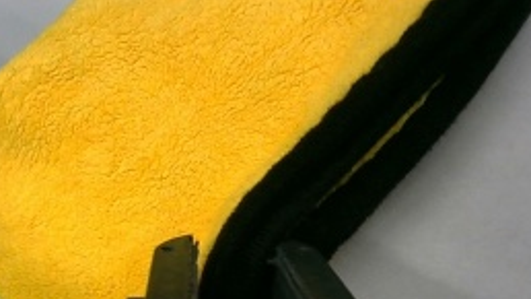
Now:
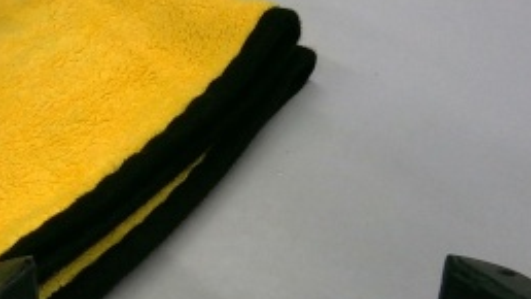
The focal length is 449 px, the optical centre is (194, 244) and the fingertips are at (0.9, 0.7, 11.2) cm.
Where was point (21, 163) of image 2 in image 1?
[226, 130]
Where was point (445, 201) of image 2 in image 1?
out of view
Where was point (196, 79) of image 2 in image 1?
[411, 0]
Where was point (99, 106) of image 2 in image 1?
[303, 51]
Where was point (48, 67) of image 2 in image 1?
[227, 16]
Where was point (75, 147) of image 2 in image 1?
[286, 101]
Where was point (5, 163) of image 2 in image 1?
[207, 132]
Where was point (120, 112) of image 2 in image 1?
[329, 54]
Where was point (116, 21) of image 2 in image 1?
out of view
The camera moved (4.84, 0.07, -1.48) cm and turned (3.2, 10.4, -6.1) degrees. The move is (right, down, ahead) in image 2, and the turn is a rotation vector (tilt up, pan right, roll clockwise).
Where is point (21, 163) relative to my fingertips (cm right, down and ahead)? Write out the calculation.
In image 1: (226, 130)
Lens distortion: small
Corrected for the turn = (226, 130) rotated by (-3.2, -10.4, 6.1) degrees = (155, 156)
Disparity in x = 155 - 21 = 134 px
Pixels from centre = 155 - 194 = -39 px
Depth = (focal length * move right - pixels from centre * move ahead) / disparity = (449 * 4.84 - (-39) * (-1.48)) / 134 = (2173.16 - 57.72) / 134 = 2115.44 / 134 = 15.8 cm
Right of the camera = (x - centre x) * depth / focal length = (21 - 194) * 15.8 / 449 = -6.1 cm
Down from the camera = (y - centre y) * depth / focal length = (163 - 244) * 15.8 / 449 = -2.9 cm
From the fingertips = (right, down, depth) - fingertips = (-6.1, -2.9, 15.8) - (0.9, 0.7, 11.2) = (-7.0, -3.6, 4.6) cm
Would closing now pinch that exact spot? no
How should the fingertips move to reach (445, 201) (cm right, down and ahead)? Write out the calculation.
In image 1: out of view, so can't triangulate
Depth by eye ≈ 14.1 cm
Right of the camera = (x - centre x) * depth / focal length = (445 - 194) * 14.1 / 449 = 7.9 cm
Down from the camera = (y - centre y) * depth / focal length = (201 - 244) * 14.1 / 449 = -1.4 cm
From the fingertips = (right, down, depth) - fingertips = (7.9, -1.4, 14.1) - (0.9, 0.7, 11.2) = (7.0, -2.1, 2.9) cm
Would closing now pinch that exact spot? no
